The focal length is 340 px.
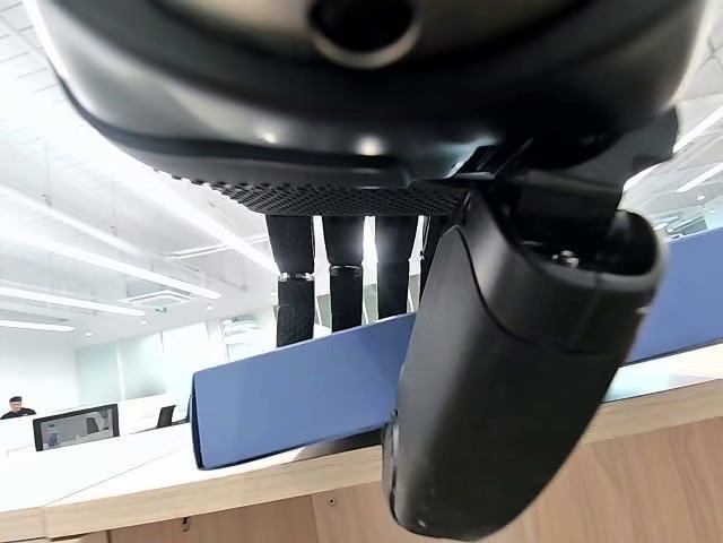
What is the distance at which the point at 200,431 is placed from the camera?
0.378ft

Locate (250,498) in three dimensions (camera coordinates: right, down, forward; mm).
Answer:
(-51, 85, 136)

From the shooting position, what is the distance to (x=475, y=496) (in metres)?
0.078

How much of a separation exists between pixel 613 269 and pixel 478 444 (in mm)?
42

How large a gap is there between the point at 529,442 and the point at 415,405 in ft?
0.079

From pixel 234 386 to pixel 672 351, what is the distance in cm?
14.6

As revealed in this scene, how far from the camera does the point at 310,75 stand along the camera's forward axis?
1.91 inches

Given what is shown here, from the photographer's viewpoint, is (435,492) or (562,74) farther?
(435,492)

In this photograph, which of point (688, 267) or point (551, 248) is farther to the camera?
point (688, 267)

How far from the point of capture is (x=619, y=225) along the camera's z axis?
6.1cm

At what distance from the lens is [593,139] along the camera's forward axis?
0.179ft

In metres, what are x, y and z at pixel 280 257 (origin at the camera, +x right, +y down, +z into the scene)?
(-0.037, -0.010, 0.130)

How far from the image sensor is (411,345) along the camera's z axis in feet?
0.262

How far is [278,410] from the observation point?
11.5 cm

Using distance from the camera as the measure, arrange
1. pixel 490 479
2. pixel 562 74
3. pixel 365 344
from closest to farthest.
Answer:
pixel 562 74 → pixel 490 479 → pixel 365 344

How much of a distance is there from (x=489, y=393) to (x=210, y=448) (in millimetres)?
97

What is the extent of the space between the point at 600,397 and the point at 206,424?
4.53 inches

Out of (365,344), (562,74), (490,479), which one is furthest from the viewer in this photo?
(365,344)

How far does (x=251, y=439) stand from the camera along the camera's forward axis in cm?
11.4

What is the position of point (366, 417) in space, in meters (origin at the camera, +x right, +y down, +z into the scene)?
(-0.004, 0.042, 0.109)

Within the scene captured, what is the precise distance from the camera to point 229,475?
5.41 inches

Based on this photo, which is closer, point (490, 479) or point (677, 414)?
point (490, 479)

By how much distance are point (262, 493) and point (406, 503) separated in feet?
0.257
